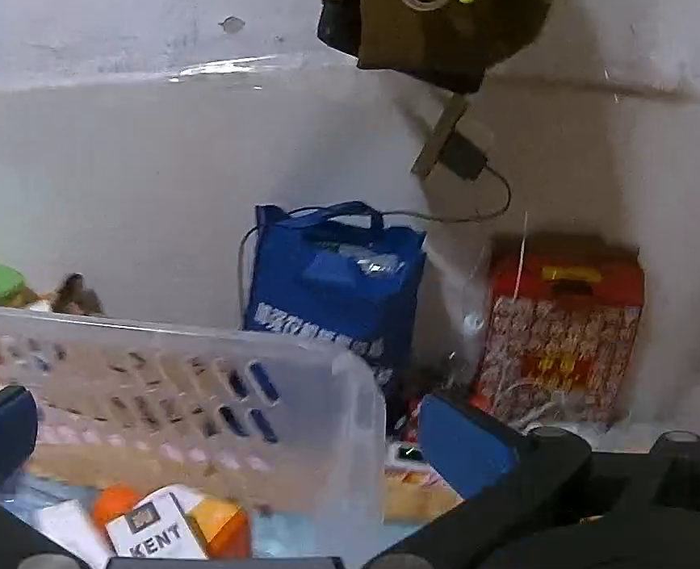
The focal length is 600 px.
### camera to the spot at (43, 78) distance pls
Options: 15.4 inches | 23.4 inches | 35.5 inches
35.5 inches

### How far does the white KENT pack located at (157, 531) lie from the point of view of this shot?
Options: 67.4 inches | 19.2 inches | 10.3 inches | 36.0 inches
10.3 inches

### Between the spot at (87, 249) and the spot at (67, 537), which is at greater depth?
Options: the spot at (67, 537) | the spot at (87, 249)
the spot at (87, 249)

### Tell me the distance between the orange box located at (221, 523) and the white KENT pack located at (157, 531).
1.2 inches.

